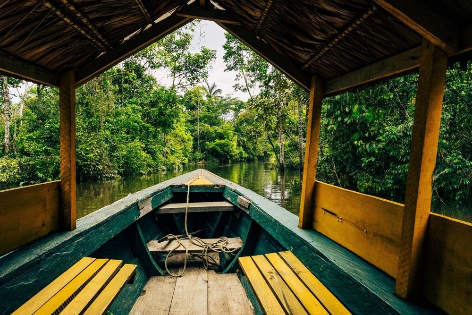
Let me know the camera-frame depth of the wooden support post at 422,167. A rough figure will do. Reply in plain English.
In this image, the depth of the wooden support post at 422,167 is roughly 1.4 m.
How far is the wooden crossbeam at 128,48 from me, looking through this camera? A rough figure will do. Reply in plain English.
The distance from the camera to the wooden crossbeam at 128,48 is 2.1 m.
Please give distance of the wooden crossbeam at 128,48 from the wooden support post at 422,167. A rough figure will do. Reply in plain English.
The actual distance between the wooden crossbeam at 128,48 and the wooden support post at 422,167 is close to 2.0 m.
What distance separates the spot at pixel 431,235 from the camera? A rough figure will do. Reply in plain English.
Along the camera's viewing axis, the spot at pixel 431,235 is 1.4 m out.
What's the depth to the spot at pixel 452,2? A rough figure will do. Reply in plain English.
From the viewpoint of this photo, the spot at pixel 452,2 is 1.2 m away.
